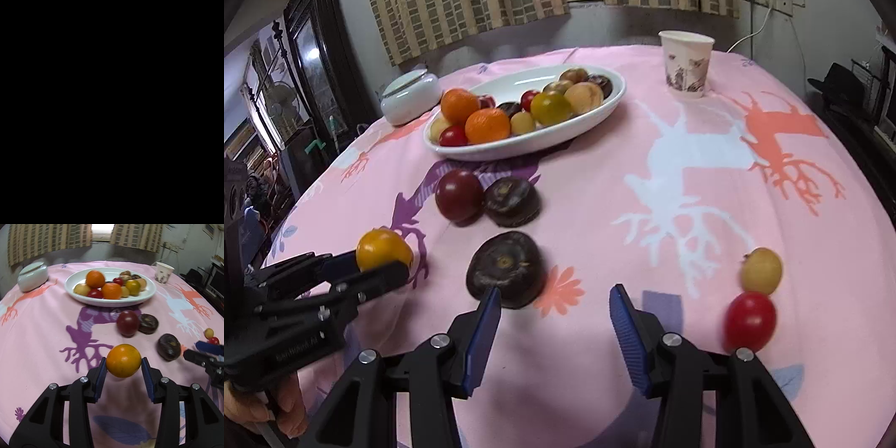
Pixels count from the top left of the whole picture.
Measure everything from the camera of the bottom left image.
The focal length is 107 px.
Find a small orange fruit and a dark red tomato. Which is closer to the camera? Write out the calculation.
Small orange fruit: pixel (123, 360), depth ≈ 10.0 cm
Dark red tomato: pixel (128, 323), depth ≈ 16.2 cm
Depths: 10.0 < 16.2
Closer to the camera: small orange fruit
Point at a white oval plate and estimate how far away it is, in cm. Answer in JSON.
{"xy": [71, 281], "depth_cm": 26.0}
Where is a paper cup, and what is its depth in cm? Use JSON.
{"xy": [162, 272], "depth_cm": 33.0}
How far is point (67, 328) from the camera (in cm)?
17.1
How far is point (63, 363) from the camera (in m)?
0.131
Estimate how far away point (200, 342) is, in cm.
16.5
